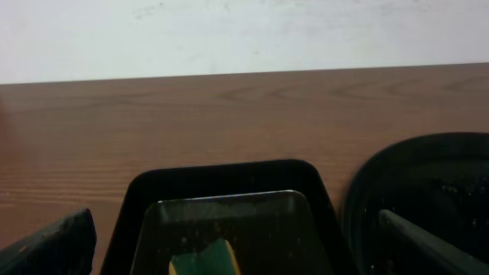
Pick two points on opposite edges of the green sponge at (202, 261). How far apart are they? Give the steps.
Real size ≈ 5.0 cm
Endpoints: (171, 261), (235, 261)
Size in the image = 235 - 171 = 64 px
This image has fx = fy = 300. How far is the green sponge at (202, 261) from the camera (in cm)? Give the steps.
Distance from the camera = focal length · real size / size in the image = 300 · 5.0 / 64 = 23.4 cm
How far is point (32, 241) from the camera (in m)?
0.069
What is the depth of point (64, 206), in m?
0.330
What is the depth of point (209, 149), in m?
0.402
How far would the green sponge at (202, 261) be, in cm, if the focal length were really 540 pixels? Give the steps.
Distance from the camera = focal length · real size / size in the image = 540 · 5.0 / 64 = 42.2 cm
